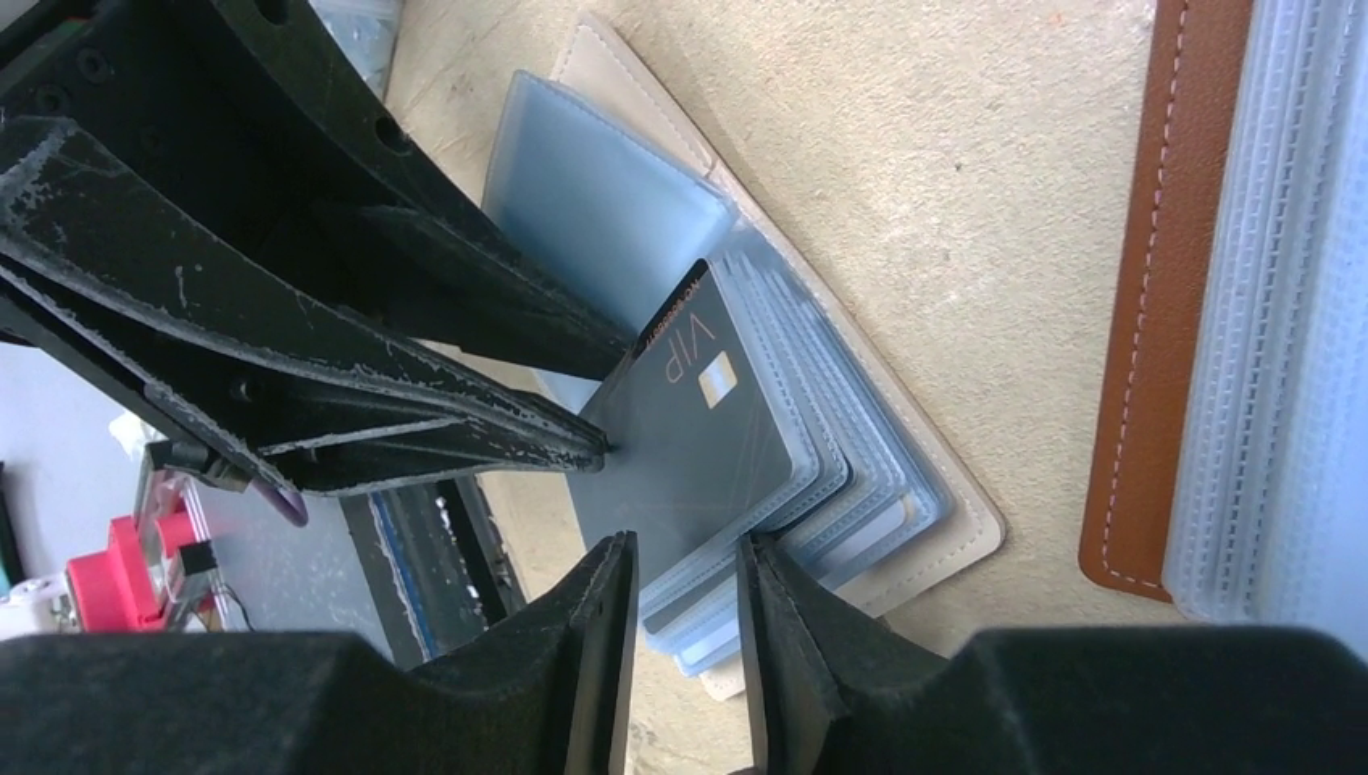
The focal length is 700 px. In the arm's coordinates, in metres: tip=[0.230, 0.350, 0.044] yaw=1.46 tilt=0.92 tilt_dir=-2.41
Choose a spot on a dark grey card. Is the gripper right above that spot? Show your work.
Dark grey card: pixel (700, 460)
Going straight down, the gripper lands at: (717, 554)
Offset right in the picture ≈ -0.006 m
Offset up in the picture ≈ 0.019 m
Picture right, in the arm's axes = (cos(yaw), sin(yaw)) = (cos(1.46), sin(1.46)) = (0.111, 0.994)
Picture up, in the arm's axes = (-sin(yaw), cos(yaw)) = (-0.994, 0.111)
Move = offset right × picture right + offset up × picture up = -0.006 × (0.111, 0.994) + 0.019 × (-0.994, 0.111) = (-0.020, -0.004) m
New position = tip + move = (0.230, 0.350) + (-0.020, -0.004) = (0.210, 0.346) m
Length of the move = √((-0.020)² + (-0.004)²) = 0.02040 m
Lined up (within 0.02 m)? 0.02040 ≥ 0.02, so no
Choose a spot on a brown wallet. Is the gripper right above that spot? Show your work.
Brown wallet: pixel (1142, 407)
Going straight down, the gripper lands at: (717, 554)
Offset right in the picture ≈ 0.074 m
Offset up in the picture ≈ 0.039 m
Picture right, in the arm's axes = (cos(yaw), sin(yaw)) = (cos(1.46), sin(1.46)) = (0.111, 0.994)
Picture up, in the arm's axes = (-sin(yaw), cos(yaw)) = (-0.994, 0.111)
Move = offset right × picture right + offset up × picture up = 0.074 × (0.111, 0.994) + 0.039 × (-0.994, 0.111) = (-0.031, 0.078) m
New position = tip + move = (0.230, 0.350) + (-0.031, 0.078) = (0.199, 0.428) m
Length of the move = √((-0.031)² + 0.078²) = 0.084 m
Lined up (within 0.02 m)? 0.084 ≥ 0.02, so no
